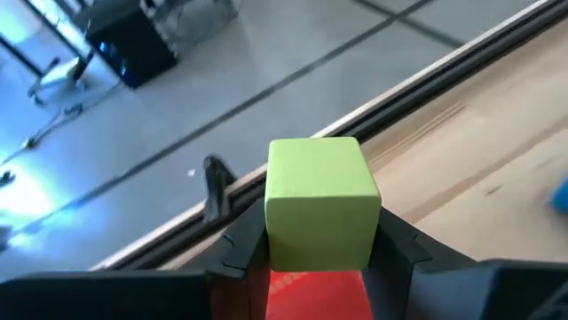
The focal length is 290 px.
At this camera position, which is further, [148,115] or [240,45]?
[240,45]

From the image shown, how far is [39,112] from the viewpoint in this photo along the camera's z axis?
2.728 metres

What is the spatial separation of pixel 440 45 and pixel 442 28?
0.637 feet

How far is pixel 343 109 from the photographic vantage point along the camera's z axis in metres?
1.591

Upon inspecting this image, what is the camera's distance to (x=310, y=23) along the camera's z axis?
2274 millimetres

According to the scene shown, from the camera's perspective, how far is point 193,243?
282mm

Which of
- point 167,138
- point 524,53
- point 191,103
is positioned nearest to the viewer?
point 524,53

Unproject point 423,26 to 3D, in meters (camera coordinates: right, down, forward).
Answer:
(0.891, -0.880, 1.842)

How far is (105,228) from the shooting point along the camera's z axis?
1590 millimetres

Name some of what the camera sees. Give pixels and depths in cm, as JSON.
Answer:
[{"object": "red tray", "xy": [316, 293], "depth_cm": 22.2}, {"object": "light green cube", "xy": [320, 212], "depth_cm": 7.4}]

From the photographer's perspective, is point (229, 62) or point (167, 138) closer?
point (167, 138)

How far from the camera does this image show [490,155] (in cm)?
25.0

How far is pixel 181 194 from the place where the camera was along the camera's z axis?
61.88 inches

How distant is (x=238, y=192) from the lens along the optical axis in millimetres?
289

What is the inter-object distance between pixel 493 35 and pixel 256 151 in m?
1.343

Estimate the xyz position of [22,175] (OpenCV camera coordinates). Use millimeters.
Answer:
(-2020, 99, 2182)

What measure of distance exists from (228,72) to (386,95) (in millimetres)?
2053

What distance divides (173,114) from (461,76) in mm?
2040
